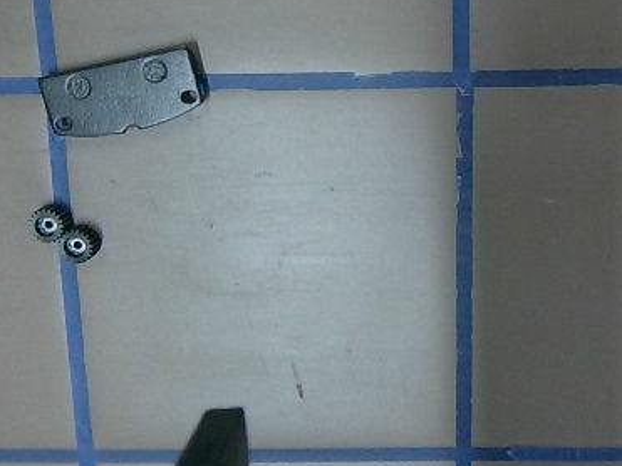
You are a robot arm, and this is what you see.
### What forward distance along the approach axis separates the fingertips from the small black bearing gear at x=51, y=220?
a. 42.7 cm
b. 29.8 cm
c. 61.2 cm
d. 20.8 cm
b. 29.8 cm

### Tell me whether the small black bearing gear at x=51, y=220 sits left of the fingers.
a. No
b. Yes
b. Yes

